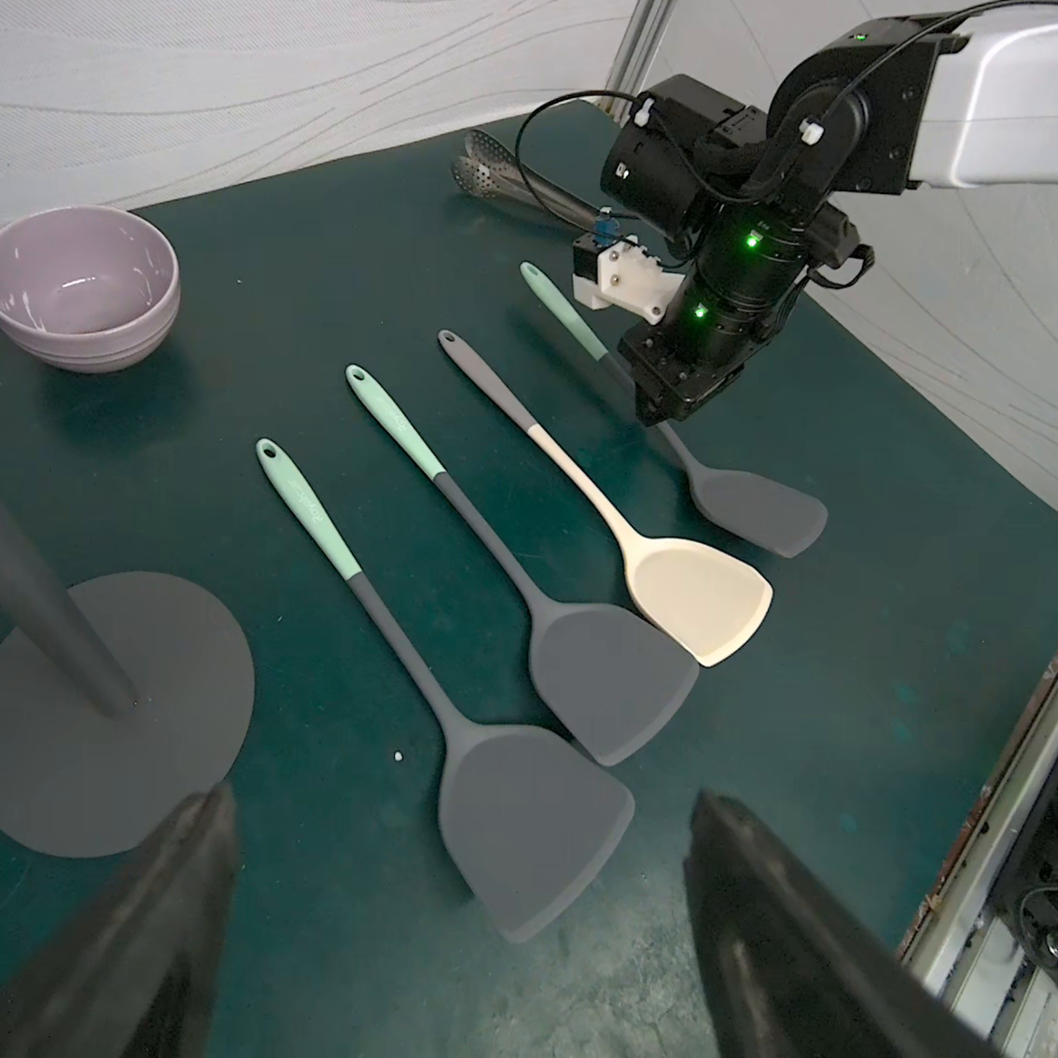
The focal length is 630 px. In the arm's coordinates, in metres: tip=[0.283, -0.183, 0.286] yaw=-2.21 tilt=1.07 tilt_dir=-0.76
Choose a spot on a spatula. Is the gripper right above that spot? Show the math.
Spatula: at (536, 814)
Where the gripper would land: (340, 901)
Offset right in the picture ≈ 0.098 m
Offset up in the picture ≈ 0.036 m
Picture right, in the arm's axes = (cos(yaw), sin(yaw)) = (cos(-2.21), sin(-2.21)) = (-0.597, -0.803)
Picture up, in the arm's axes = (-sin(yaw), cos(yaw)) = (0.803, -0.597)
Move = offset right × picture right + offset up × picture up = 0.098 × (-0.597, -0.803) + 0.036 × (0.803, -0.597) = (-0.030, -0.100) m
New position = tip + move = (0.283, -0.183) + (-0.030, -0.100) = (0.253, -0.283) m
Distance to move = √((-0.030)² + (-0.100)²) = 0.104 m
Lined up (within 0.02 m)? 0.104 ≥ 0.02, so no
